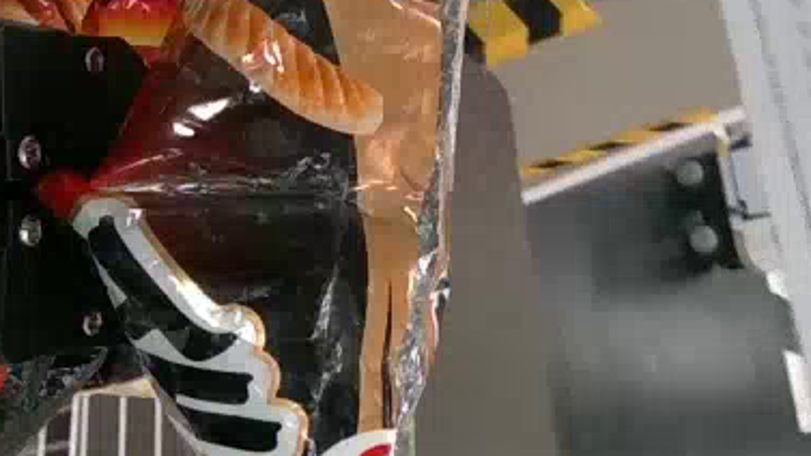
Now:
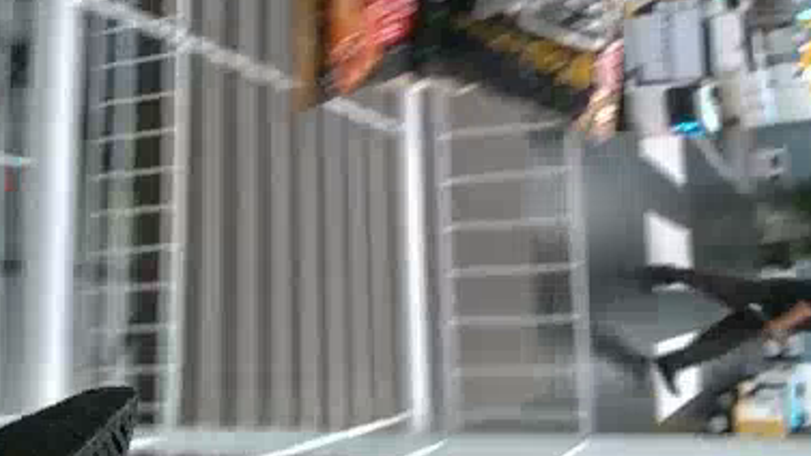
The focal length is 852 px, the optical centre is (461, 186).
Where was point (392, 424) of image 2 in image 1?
out of view
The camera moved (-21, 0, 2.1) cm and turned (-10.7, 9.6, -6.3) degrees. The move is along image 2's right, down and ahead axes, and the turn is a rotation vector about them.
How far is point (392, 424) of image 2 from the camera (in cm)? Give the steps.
In image 1: out of view, so can't triangulate
Estimated depth ≈ 46.7 cm
